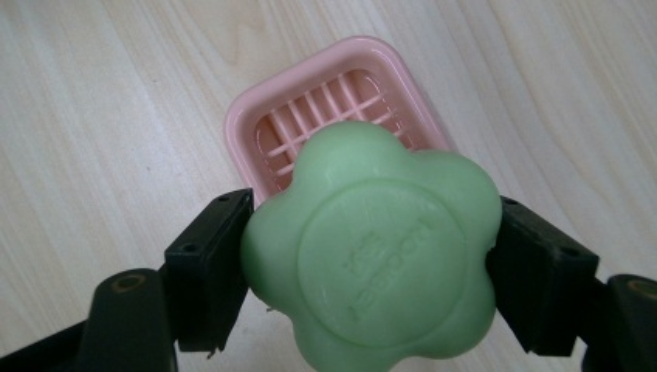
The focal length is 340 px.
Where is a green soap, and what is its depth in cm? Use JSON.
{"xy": [368, 242], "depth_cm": 7.0}
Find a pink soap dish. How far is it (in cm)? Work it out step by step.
Location: (349, 84)
Endpoints: (229, 142), (416, 87)
Apparent size = √((416 − 229)² + (142 − 87)²) = 195 px
Physical size ≈ 8.4 cm
Depth = focal length × physical size ÷ apparent size = 340 × 8.4 ÷ 195 = 14.6 cm
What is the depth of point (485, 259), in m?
0.09
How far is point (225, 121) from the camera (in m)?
0.14
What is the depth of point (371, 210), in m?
0.07
